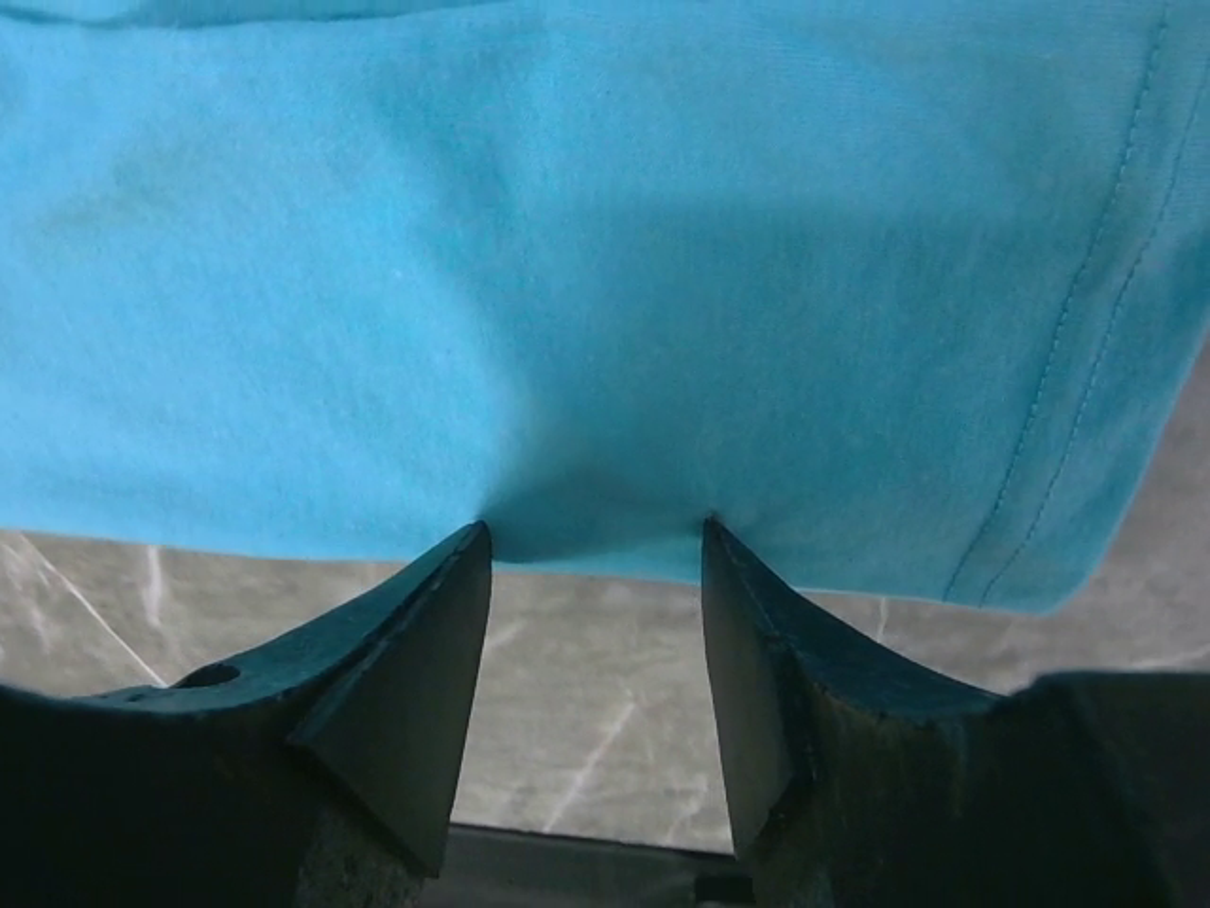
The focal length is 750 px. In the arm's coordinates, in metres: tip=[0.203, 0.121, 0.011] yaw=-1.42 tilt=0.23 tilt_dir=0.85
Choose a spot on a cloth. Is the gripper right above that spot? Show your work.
Cloth: pixel (834, 275)
Going straight down, the gripper lands at: (597, 527)
Offset right in the image ≈ 0.038 m
Offset up in the image ≈ 0.056 m
Image right, in the arm's axes = (cos(yaw), sin(yaw)) = (cos(-1.42), sin(-1.42)) = (0.150, -0.989)
Image up, in the arm's axes = (-sin(yaw), cos(yaw)) = (0.989, 0.150)
Move = offset right · image right + offset up · image up = 0.038 · (0.150, -0.989) + 0.056 · (0.989, 0.150) = (0.061, -0.029) m
New position = tip + move = (0.203, 0.121) + (0.061, -0.029) = (0.264, 0.092) m
Length of the move = √(0.061² + (-0.029)²) = 0.068 m
Lined up (within 0.02 m)? 0.068 ≥ 0.02, so no
